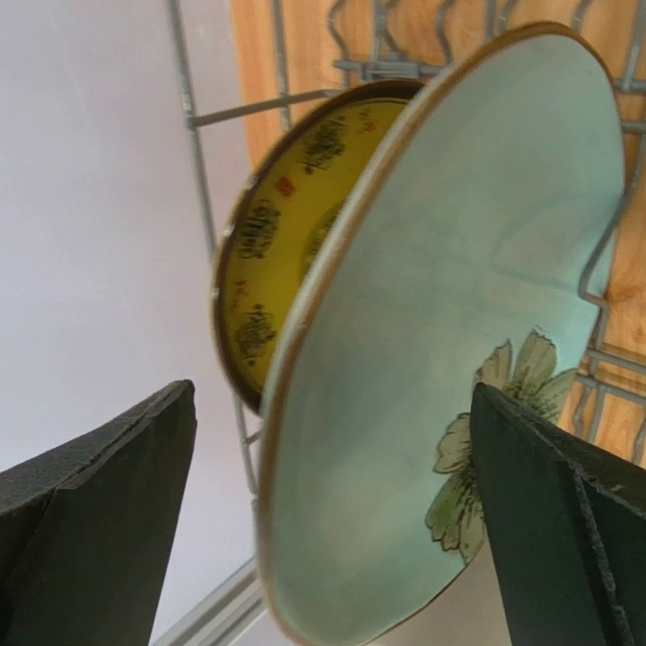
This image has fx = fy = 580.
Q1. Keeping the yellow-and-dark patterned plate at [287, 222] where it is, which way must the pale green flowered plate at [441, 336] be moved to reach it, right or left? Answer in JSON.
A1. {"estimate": "left"}

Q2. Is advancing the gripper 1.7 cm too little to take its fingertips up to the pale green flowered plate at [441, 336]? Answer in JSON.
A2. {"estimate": true}

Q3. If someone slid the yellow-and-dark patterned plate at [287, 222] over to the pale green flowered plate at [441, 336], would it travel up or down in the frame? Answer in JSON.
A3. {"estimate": "down"}

